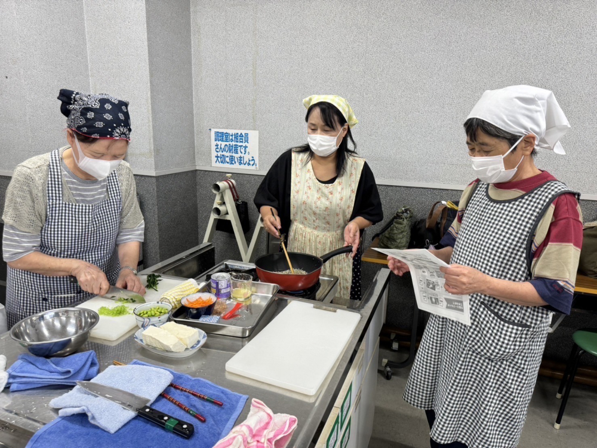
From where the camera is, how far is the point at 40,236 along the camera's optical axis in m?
1.36

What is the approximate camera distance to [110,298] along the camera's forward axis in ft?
4.35

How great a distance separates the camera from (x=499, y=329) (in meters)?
1.27

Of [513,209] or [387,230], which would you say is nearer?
[513,209]

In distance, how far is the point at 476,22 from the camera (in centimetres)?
247

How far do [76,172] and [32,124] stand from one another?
89.5 inches

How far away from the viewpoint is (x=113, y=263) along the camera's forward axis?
1.66 metres

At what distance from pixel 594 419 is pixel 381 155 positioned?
2.13m

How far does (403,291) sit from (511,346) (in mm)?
1762

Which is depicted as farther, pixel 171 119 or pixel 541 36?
pixel 171 119

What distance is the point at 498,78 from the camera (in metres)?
2.50

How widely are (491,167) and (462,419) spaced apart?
920mm

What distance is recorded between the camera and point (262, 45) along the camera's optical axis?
2977 millimetres

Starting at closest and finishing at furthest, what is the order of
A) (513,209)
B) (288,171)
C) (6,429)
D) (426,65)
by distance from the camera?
(6,429) → (513,209) → (288,171) → (426,65)

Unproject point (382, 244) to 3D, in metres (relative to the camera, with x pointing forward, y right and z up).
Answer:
(2.69, 0.59, -0.14)

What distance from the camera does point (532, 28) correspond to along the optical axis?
7.82 feet

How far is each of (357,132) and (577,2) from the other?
1.48 metres

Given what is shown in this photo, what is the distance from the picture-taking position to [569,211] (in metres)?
1.15

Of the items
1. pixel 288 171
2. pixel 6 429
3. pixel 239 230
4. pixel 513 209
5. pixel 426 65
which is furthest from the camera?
pixel 239 230

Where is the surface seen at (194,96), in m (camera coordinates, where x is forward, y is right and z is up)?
(3.28, -0.88, 1.08)

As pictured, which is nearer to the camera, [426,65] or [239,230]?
[426,65]

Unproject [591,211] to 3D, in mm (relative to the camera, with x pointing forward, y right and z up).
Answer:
(2486, 1888, 79)

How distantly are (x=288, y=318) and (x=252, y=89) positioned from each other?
2305 mm
